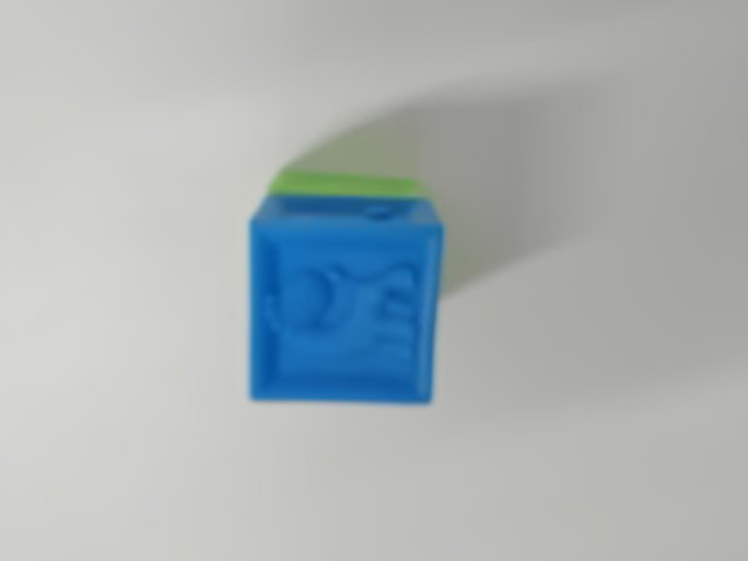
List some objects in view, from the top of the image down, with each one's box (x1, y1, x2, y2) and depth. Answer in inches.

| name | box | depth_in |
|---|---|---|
| green block | [270, 170, 428, 199] | 13.0 |
| blue block | [251, 196, 443, 404] | 10.5 |

